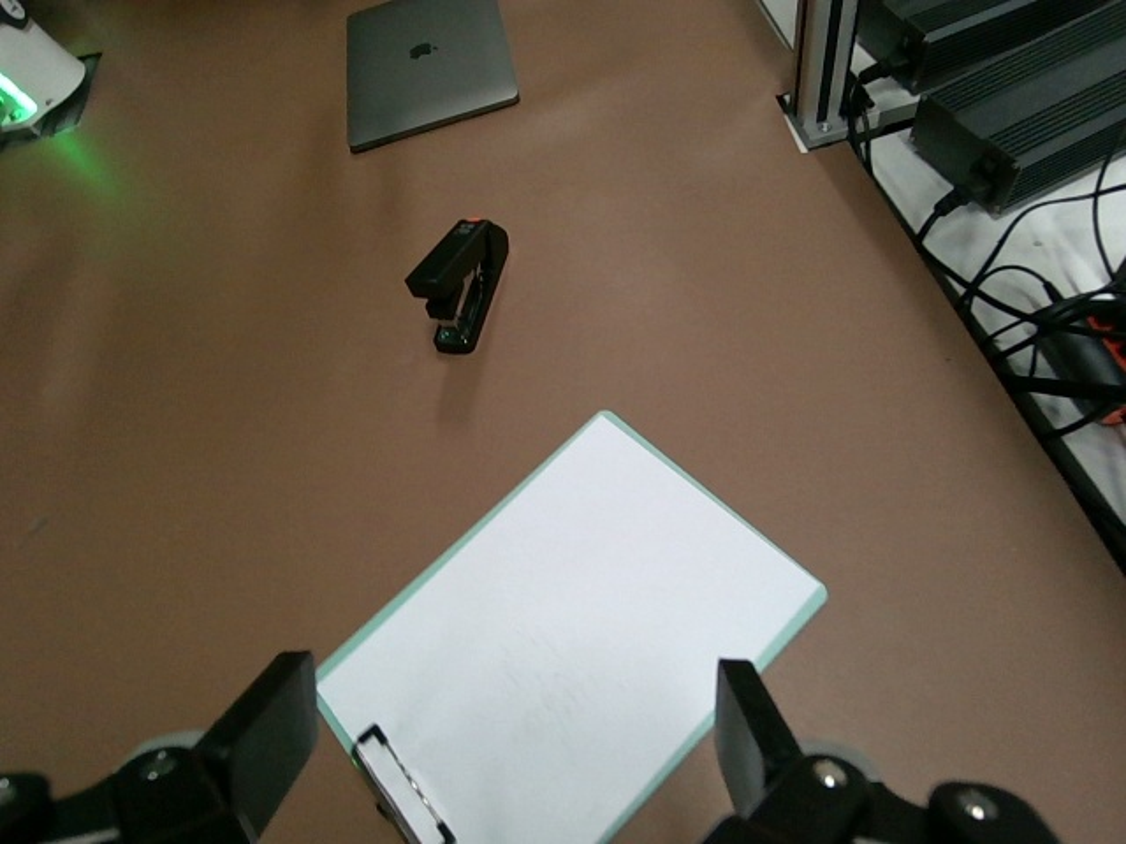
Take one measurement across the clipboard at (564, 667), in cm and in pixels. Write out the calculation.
Real size ≈ 22.0 cm
Edges: (442, 556), (674, 767)
Size in pixels = √((674 - 442)² + (767 - 556)²) = 314 px
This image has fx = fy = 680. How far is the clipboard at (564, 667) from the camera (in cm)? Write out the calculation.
Distance = focal length × real size / size in pixels = 680 × 22.0 / 314 = 47.6 cm
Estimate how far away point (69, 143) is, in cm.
95.7
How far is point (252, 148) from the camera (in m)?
0.858
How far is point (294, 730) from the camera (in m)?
0.137
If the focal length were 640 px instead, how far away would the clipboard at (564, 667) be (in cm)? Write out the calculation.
Distance = focal length × real size / size in pixels = 640 × 22.0 / 314 = 44.8 cm
